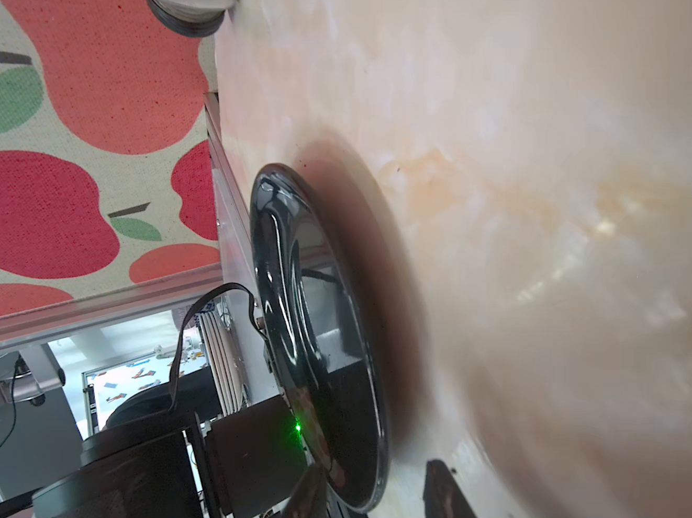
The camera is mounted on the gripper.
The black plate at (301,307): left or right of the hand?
Left!
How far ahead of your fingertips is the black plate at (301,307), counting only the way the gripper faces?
It's 9 cm.
